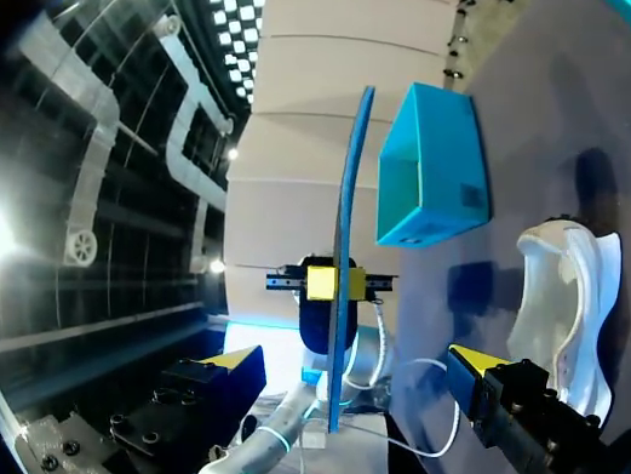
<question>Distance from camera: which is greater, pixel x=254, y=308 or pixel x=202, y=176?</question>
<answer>Pixel x=202, y=176.</answer>
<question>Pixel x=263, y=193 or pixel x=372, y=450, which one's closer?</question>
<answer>Pixel x=372, y=450.</answer>
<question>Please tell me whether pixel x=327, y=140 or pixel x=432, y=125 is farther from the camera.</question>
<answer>Pixel x=327, y=140.</answer>
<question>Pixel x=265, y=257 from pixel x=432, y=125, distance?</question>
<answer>About 1.73 meters.</answer>
